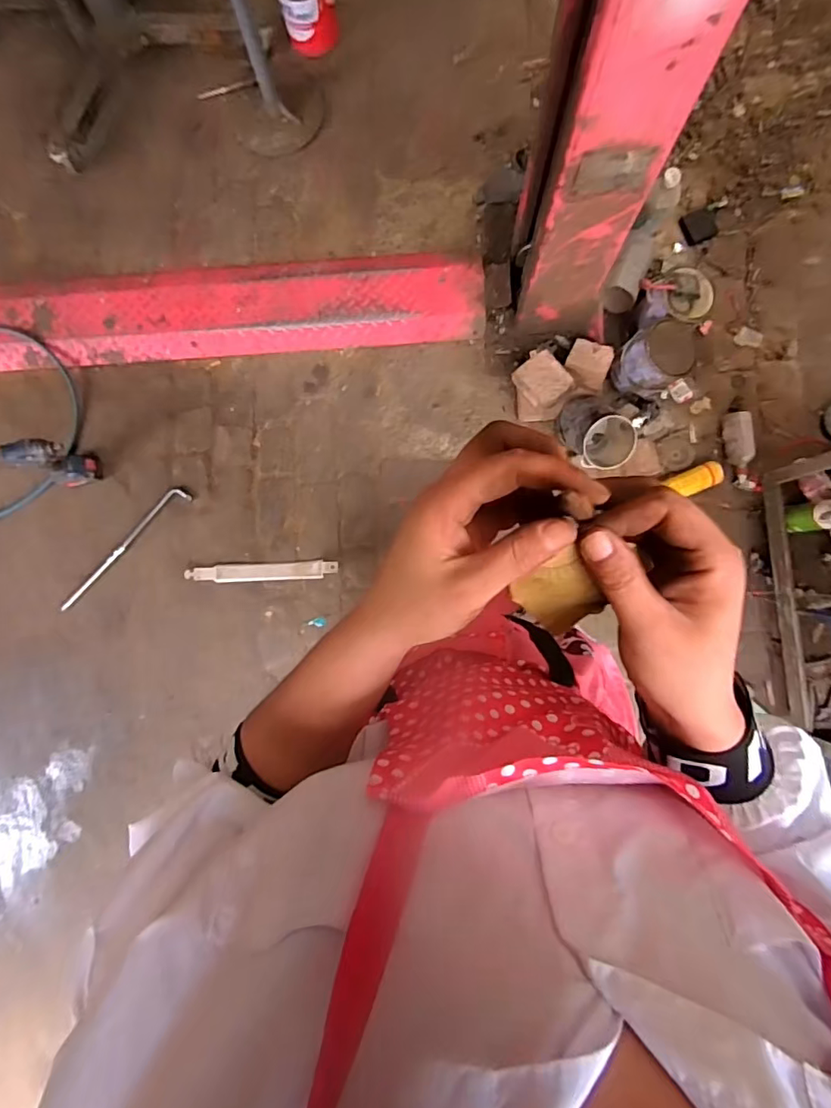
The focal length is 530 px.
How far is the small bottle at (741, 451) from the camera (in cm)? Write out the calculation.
Opposite edges: (735, 410), (744, 491)
True span ≈ 22.6 cm
Span in the image = sqrt((744 - 735)^2 + (491 - 410)^2) = 81 px
Depth = focal length * true span / span in the image = 530 * 22.6 / 81 = 147.9 cm
